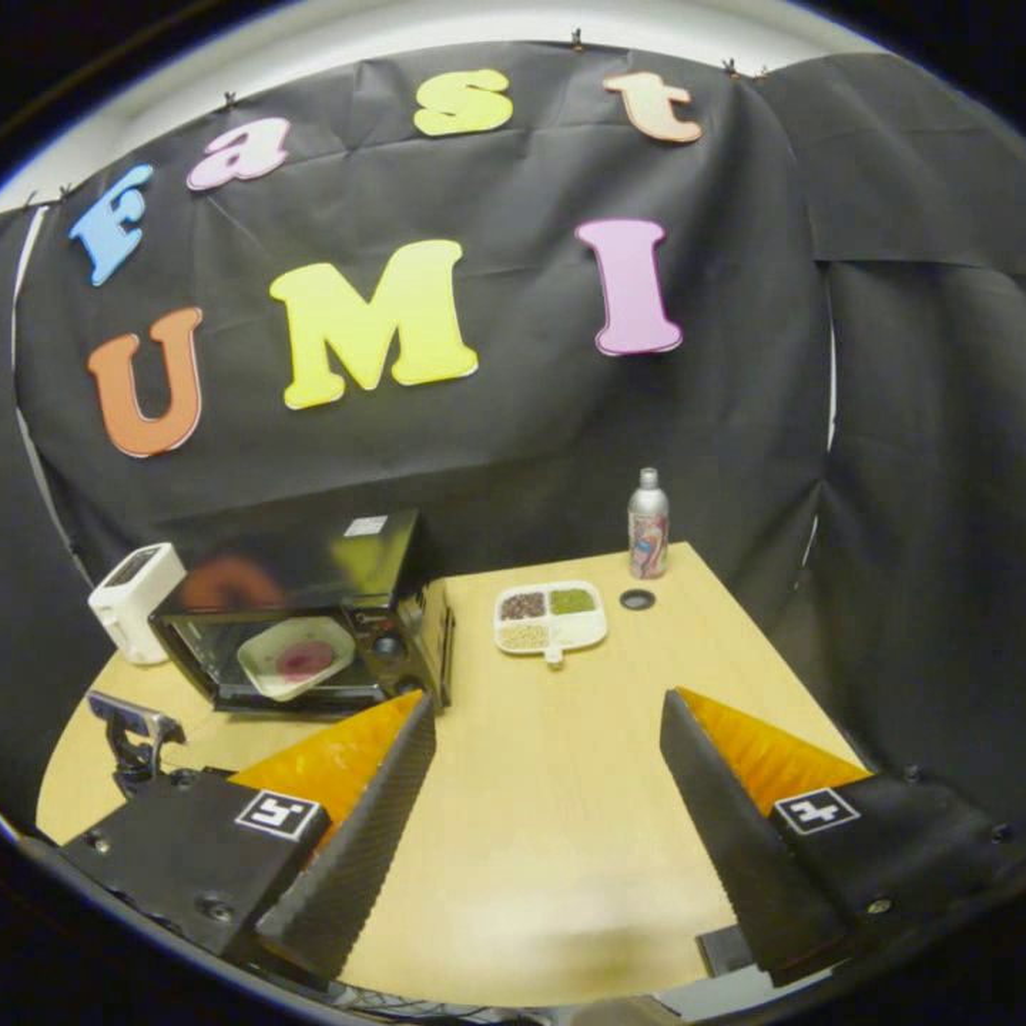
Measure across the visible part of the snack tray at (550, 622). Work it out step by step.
Real size ≈ 16.3 cm
Opposite edges: (494, 627), (606, 618)
Size in the image = √((606 - 494)² + (627 - 618)²) = 112 px
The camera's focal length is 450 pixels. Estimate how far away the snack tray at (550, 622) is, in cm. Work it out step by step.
Depth = focal length · real size / size in the image = 450 · 16.3 / 112 = 65.5 cm
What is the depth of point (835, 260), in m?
0.611
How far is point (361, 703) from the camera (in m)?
0.494
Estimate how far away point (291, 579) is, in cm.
47.1
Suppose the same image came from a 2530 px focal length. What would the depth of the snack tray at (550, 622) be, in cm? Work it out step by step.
Depth = focal length · real size / size in the image = 2530 · 16.3 / 112 = 368.2 cm
